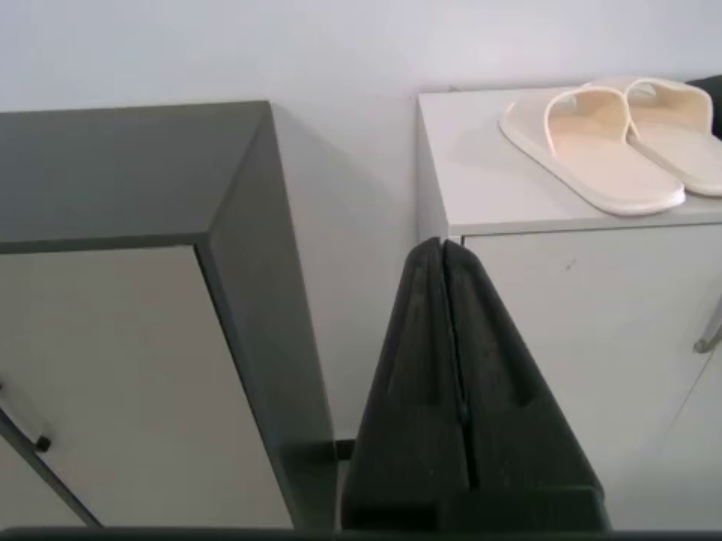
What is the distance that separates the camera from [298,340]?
52.8cm

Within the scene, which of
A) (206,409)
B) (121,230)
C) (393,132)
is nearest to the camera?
(121,230)

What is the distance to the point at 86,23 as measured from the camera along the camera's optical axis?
0.413 meters

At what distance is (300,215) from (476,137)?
0.225 m

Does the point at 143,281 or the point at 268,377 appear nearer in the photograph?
the point at 143,281

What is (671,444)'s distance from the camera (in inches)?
16.75

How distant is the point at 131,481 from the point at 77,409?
108 millimetres

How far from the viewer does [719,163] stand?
29.0 cm

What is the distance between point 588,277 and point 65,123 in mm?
425

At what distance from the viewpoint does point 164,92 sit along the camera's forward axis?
44.6 cm

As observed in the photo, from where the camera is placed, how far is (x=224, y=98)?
44.9 centimetres

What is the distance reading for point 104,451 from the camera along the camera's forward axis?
41.7 cm

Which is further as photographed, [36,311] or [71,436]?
[71,436]

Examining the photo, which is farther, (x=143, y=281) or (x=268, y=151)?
(x=268, y=151)

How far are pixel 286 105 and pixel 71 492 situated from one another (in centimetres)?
39.9

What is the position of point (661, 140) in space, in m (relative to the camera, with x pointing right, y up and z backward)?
(0.201, 0.087, -0.315)

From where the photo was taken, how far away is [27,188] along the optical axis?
339 mm

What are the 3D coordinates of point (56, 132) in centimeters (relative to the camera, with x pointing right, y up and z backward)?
(-24.1, 10.9, -41.6)

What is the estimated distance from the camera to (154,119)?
0.426 meters

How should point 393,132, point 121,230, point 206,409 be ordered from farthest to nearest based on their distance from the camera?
point 393,132
point 206,409
point 121,230

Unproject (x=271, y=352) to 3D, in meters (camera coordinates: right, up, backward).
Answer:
(-0.071, -0.067, -0.408)

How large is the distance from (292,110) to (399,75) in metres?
0.101

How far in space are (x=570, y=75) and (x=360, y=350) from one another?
0.414 m
